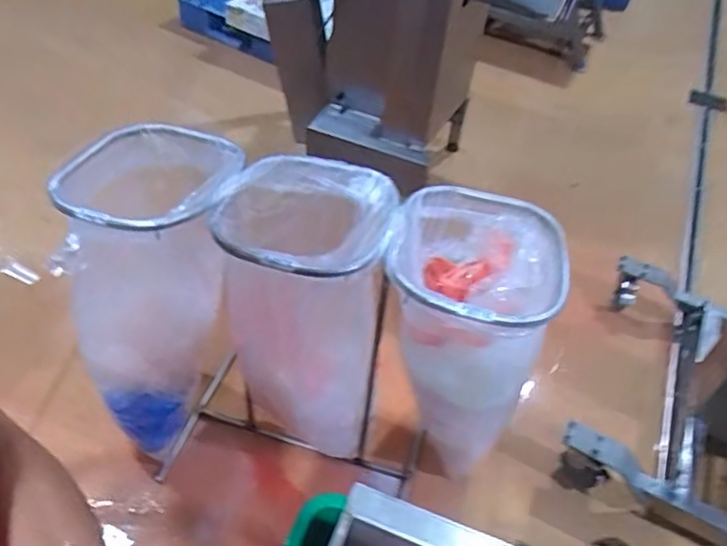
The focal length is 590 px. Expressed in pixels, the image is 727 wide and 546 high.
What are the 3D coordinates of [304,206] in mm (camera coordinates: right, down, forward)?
(-129, -144, 1285)

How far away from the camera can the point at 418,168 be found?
280.5 cm

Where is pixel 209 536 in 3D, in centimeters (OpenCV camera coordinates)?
(-38.5, 65.9, 148.0)

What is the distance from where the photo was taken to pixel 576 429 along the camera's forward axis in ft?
5.192

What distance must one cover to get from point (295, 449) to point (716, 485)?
47.67 inches

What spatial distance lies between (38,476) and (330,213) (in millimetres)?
970

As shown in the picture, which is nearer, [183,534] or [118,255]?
[118,255]

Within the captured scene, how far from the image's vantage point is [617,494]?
1582 mm

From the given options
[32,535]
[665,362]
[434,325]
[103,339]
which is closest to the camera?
[32,535]

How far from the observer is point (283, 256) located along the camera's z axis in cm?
99.2

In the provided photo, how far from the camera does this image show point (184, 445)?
1.616m

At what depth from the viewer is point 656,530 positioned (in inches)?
61.04

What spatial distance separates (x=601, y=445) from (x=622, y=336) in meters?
0.631

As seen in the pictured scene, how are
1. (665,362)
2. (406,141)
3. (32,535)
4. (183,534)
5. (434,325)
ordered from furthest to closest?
1. (406,141)
2. (665,362)
3. (183,534)
4. (434,325)
5. (32,535)

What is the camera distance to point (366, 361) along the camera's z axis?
4.289ft

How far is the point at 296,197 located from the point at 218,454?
0.791 metres

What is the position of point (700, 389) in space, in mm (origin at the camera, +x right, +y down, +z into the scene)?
(1058, 367, 1861)

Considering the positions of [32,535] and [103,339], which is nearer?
[32,535]

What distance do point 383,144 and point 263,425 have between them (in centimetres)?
160.4

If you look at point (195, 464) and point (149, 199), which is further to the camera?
point (195, 464)

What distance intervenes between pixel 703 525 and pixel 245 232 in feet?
4.325

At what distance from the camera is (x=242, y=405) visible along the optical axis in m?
1.717

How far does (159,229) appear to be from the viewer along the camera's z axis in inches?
40.10
